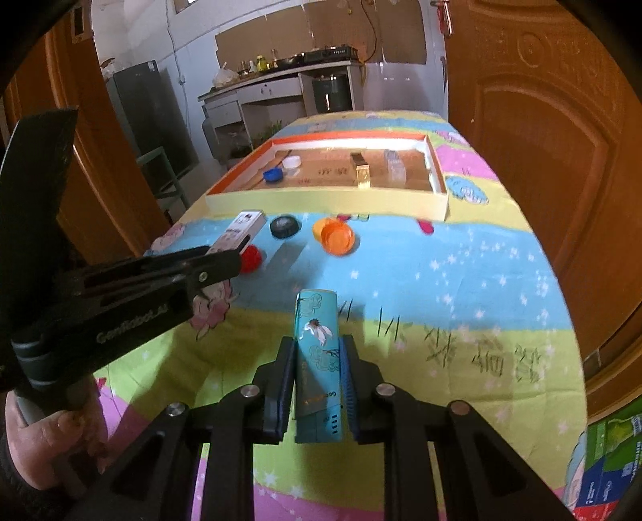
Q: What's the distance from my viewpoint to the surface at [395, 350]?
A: 15.5 centimeters
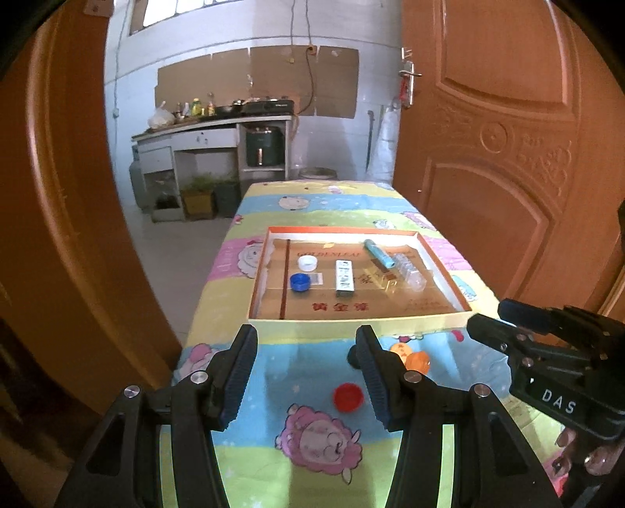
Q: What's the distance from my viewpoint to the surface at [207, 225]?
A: 168.7 centimeters
